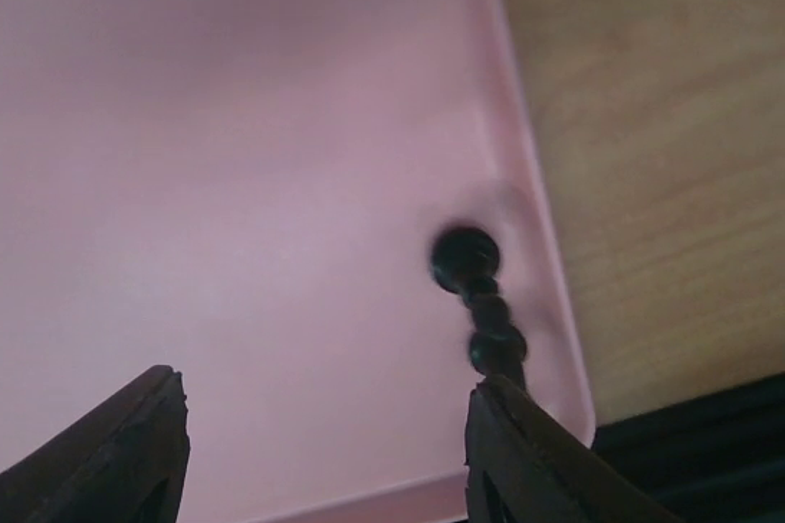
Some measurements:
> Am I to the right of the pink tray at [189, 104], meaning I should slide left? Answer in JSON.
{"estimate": true}
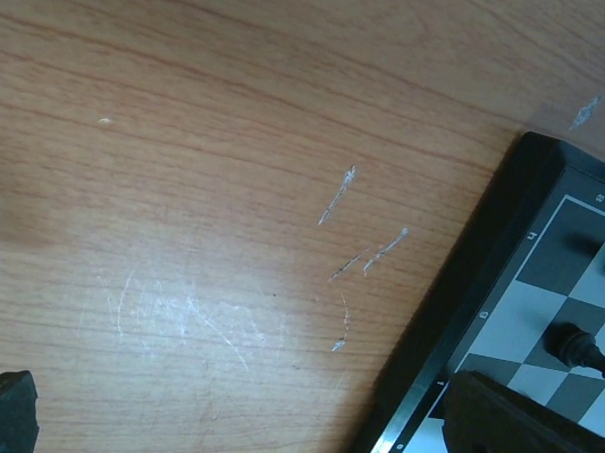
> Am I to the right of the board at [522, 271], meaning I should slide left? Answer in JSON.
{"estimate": false}
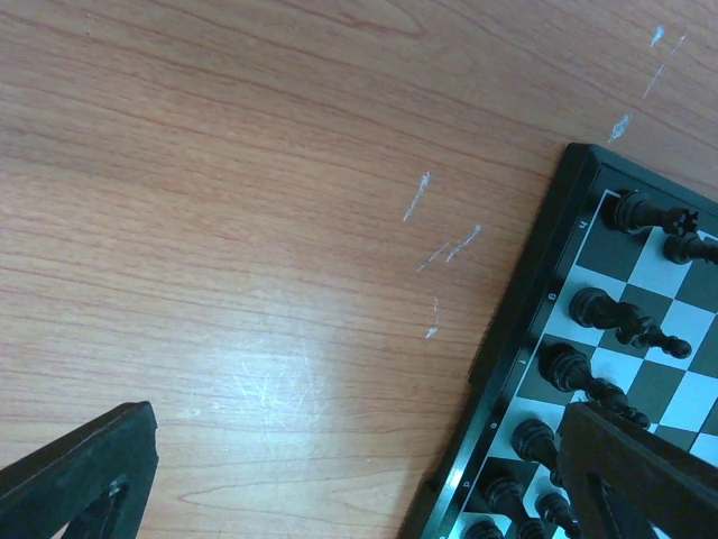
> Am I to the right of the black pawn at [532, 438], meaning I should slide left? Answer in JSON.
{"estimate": false}
